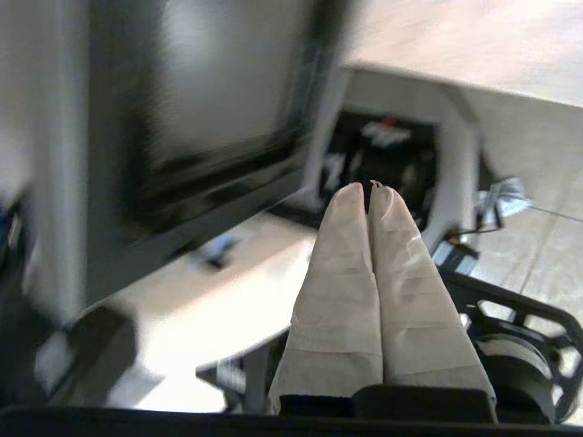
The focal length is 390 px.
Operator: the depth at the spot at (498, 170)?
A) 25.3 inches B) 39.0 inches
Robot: B
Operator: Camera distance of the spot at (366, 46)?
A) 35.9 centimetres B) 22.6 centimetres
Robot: A
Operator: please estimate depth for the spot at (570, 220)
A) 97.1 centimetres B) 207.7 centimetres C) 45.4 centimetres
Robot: A
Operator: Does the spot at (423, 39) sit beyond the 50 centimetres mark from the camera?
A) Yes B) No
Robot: B
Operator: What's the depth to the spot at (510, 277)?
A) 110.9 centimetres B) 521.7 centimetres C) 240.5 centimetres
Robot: A
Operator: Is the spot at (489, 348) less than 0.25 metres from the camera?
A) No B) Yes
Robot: A
